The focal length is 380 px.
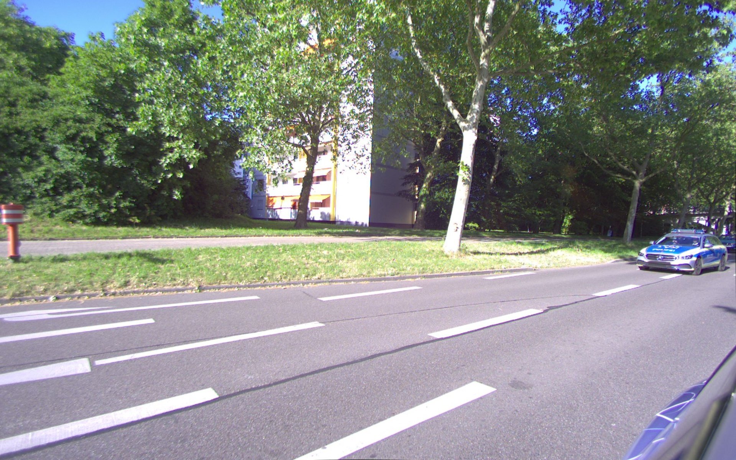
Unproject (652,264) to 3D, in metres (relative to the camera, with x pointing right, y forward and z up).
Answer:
(11.10, 14.59, -1.44)

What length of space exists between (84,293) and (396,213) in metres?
34.2

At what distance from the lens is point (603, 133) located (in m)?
30.2

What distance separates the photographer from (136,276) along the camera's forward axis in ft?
26.2

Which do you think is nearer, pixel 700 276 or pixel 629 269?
pixel 700 276

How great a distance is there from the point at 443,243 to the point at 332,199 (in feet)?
87.6

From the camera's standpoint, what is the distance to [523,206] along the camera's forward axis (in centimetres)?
3305

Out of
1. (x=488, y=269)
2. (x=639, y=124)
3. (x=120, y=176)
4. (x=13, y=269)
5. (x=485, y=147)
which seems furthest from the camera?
(x=485, y=147)

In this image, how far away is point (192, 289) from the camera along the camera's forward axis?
26.3 ft

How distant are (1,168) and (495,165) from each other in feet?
101

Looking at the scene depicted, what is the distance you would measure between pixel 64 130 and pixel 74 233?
4.21m

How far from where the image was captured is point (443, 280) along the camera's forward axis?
10.5 meters

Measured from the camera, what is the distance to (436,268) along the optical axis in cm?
1160

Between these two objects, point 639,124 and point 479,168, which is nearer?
point 639,124

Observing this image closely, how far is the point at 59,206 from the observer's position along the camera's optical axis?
47.5 ft

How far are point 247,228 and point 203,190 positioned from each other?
143 inches

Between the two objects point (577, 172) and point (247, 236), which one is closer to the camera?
point (247, 236)

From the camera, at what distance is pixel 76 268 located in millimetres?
8134

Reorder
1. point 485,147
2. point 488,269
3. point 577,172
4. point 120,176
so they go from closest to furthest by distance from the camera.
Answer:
point 488,269 → point 120,176 → point 485,147 → point 577,172

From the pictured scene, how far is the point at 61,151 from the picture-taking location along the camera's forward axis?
14.2 metres

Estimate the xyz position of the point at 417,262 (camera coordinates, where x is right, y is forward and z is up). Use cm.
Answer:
(173, 1212, -114)

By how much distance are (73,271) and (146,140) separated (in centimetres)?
986

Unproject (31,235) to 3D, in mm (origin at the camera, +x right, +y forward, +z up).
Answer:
(-10796, 12399, -293)
